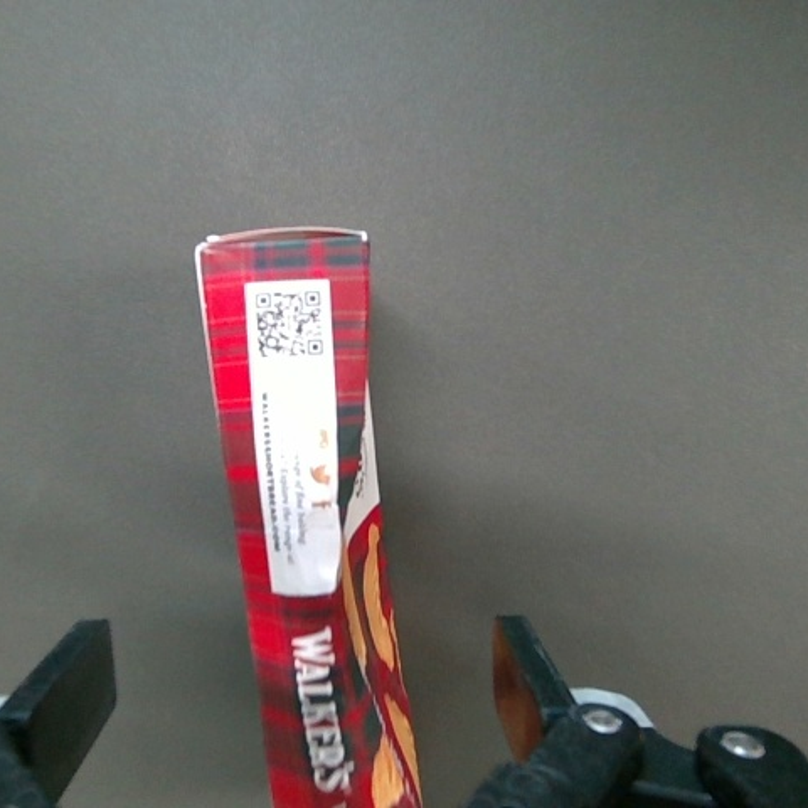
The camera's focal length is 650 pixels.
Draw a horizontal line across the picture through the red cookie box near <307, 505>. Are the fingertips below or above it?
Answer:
Below.
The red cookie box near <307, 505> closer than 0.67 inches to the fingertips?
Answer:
No.
